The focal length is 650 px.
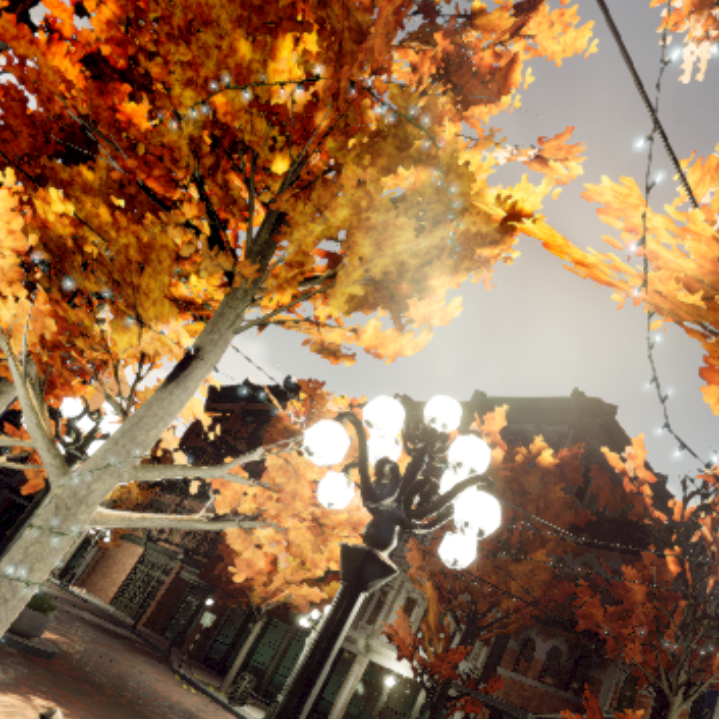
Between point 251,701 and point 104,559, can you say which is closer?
point 251,701

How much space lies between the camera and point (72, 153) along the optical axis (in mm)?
10347

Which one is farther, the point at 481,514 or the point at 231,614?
the point at 231,614

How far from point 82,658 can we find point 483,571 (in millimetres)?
9879

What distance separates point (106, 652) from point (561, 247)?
21085 millimetres

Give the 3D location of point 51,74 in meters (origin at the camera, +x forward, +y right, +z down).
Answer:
(6.49, -2.68, -2.53)

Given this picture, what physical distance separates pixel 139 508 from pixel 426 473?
24.1 m

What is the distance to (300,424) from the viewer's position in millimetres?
5391

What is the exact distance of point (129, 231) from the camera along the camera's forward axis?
22.3ft

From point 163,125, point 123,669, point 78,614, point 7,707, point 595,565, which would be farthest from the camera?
point 78,614

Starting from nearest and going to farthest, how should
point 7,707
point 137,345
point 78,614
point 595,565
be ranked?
point 137,345 < point 7,707 < point 595,565 < point 78,614

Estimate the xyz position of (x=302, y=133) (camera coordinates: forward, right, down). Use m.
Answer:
(5.09, -0.38, -1.67)

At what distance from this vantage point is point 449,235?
20.1 feet

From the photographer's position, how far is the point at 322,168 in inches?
230

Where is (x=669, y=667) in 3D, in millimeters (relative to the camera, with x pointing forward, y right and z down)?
(13916, 7242, 7184)

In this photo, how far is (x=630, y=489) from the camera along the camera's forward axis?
609 inches

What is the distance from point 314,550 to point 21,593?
205 centimetres

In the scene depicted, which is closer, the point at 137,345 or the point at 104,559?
the point at 137,345

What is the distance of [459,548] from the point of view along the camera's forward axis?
157 inches

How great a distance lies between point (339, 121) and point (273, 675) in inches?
1012

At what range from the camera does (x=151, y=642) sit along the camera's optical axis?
28464 millimetres

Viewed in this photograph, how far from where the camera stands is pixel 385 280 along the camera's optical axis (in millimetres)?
6262

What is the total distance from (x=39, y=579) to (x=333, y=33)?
4.60m
